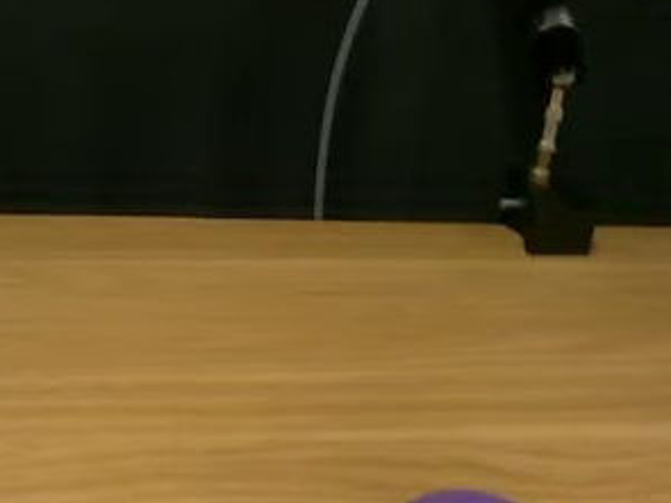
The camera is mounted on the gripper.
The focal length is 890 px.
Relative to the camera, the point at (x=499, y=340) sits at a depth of 53.3 centimetres.
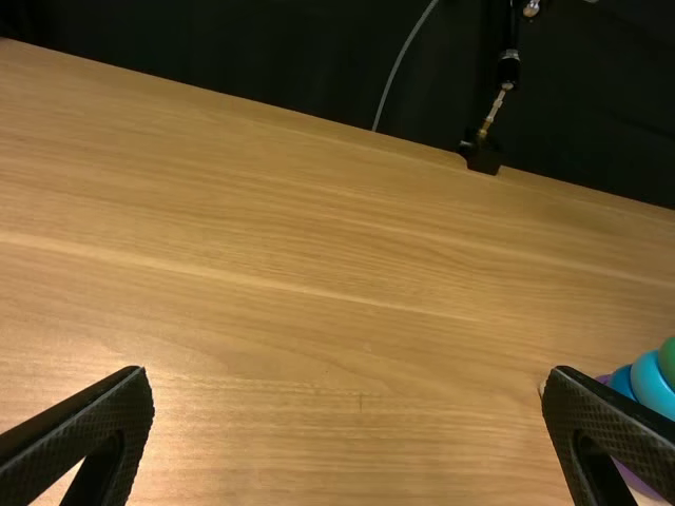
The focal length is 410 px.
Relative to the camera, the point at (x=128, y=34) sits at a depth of 58.5 centimetres.
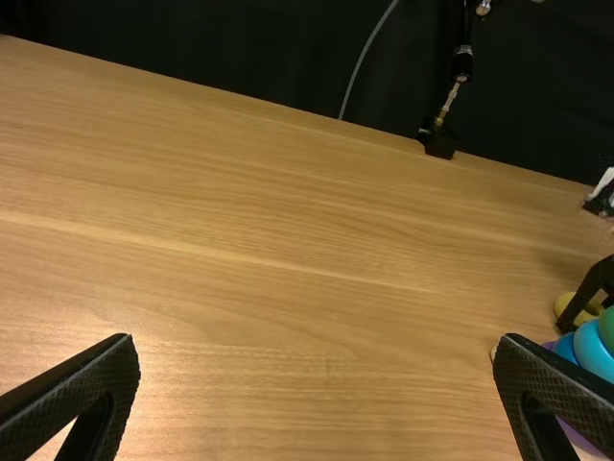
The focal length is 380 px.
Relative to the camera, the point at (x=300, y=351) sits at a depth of 25.7 centimetres.
